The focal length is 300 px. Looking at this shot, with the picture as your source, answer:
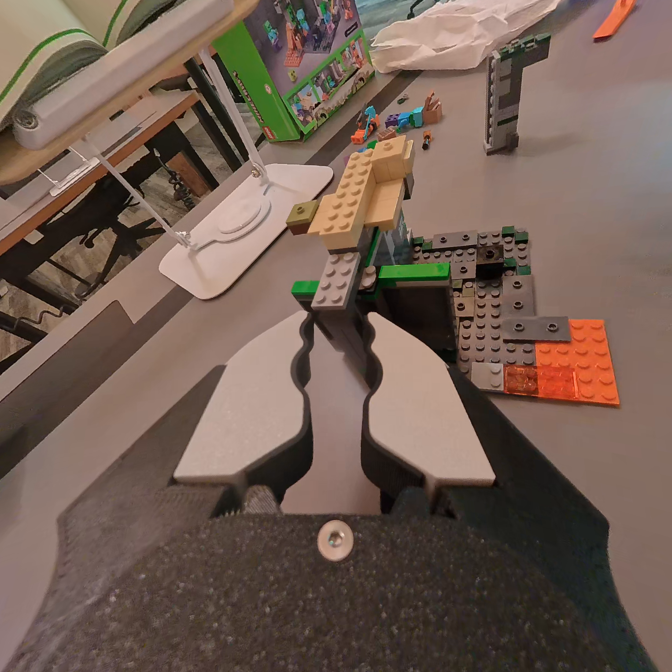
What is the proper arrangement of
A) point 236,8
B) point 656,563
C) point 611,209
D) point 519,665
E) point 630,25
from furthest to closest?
point 630,25 → point 236,8 → point 611,209 → point 656,563 → point 519,665

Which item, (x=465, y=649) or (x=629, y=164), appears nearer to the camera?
(x=465, y=649)

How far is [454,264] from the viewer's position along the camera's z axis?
214 millimetres

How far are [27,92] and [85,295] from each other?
2604mm

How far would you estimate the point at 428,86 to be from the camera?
39.7 cm

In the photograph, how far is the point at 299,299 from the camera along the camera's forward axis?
0.163 m

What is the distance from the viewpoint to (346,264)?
0.458 ft

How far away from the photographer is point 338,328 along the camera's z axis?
145 millimetres

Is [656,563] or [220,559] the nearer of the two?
[220,559]

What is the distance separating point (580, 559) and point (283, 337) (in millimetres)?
92

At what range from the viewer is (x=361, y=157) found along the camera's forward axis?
160mm

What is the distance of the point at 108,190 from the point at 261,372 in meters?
1.821

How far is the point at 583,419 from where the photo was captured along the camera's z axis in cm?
14.2

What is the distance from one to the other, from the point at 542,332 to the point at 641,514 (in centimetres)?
9.0

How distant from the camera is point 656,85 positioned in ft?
0.790

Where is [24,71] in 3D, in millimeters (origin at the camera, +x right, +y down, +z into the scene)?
(-203, -172, 195)

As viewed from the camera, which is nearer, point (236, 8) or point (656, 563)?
point (656, 563)

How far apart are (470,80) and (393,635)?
1.662ft

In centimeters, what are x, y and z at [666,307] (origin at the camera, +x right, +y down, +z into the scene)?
(17.6, -1.6, 15.4)

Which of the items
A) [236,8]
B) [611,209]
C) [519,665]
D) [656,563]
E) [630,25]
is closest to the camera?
[519,665]

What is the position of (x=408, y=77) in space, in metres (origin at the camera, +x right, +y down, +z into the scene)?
(0.107, -0.384, 0.437)

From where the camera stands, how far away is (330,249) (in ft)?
0.477

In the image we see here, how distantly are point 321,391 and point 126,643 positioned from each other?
169 millimetres
